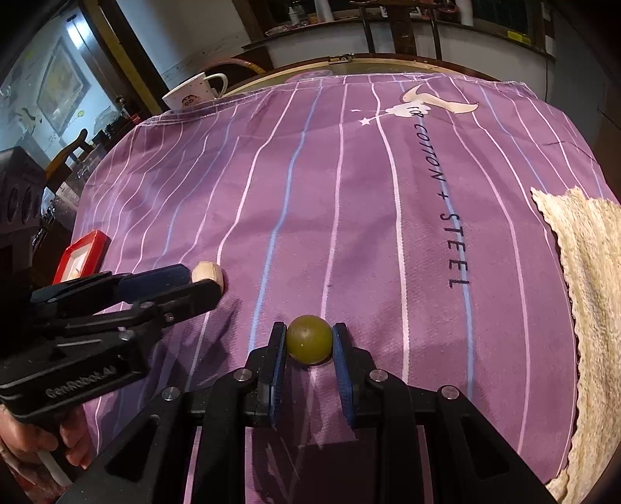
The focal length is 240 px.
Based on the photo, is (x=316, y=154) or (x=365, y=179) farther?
(x=316, y=154)

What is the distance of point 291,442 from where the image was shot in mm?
103

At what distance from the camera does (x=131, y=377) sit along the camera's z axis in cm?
6.2

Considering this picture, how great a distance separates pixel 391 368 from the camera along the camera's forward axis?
0.360 ft

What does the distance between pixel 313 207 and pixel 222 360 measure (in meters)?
0.128

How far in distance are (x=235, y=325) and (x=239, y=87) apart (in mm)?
688

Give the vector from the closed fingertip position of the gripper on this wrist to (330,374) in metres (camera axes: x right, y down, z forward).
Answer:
(0.012, 0.020, -0.012)

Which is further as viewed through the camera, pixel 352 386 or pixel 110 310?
pixel 110 310

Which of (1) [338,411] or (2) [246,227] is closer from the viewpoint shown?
(1) [338,411]

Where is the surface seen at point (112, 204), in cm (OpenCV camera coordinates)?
(-35.0, -11.4, 31.2)

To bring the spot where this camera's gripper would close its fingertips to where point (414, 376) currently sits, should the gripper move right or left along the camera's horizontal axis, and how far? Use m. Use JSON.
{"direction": "right", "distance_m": 0.054}

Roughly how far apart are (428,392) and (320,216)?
0.447 ft

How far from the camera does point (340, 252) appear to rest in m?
0.151

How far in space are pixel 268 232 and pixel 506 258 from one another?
172mm

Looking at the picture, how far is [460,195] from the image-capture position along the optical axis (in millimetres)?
143

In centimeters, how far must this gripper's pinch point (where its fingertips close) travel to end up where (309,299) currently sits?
2.1

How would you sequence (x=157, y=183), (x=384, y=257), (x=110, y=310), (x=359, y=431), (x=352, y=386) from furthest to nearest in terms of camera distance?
(x=157, y=183)
(x=110, y=310)
(x=384, y=257)
(x=359, y=431)
(x=352, y=386)

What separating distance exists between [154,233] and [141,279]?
0.121 meters

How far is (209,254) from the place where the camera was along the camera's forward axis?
0.184 metres

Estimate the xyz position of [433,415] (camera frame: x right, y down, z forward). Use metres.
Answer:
(0.043, 0.050, 0.061)

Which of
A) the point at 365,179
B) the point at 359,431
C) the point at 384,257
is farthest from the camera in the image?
the point at 365,179

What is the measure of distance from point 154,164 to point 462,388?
0.511 m

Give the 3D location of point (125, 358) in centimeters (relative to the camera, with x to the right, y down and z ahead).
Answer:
(-6.4, 3.2, 6.1)

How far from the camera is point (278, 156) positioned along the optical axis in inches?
8.68

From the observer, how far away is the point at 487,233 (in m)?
0.124

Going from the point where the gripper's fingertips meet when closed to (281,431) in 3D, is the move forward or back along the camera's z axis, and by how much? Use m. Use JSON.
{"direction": "back", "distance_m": 0.022}

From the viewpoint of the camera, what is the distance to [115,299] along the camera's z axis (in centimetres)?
12.3
